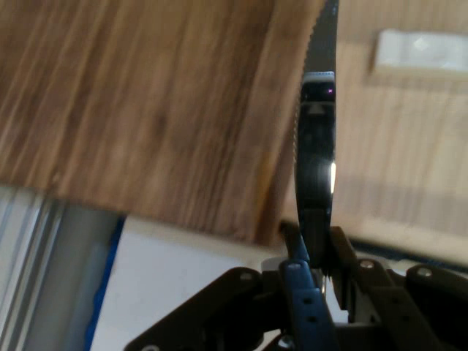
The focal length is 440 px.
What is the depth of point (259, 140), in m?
0.380
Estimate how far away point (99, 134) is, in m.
0.415
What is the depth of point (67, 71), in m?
0.438
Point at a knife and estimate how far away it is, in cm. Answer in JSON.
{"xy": [316, 122], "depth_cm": 15.7}
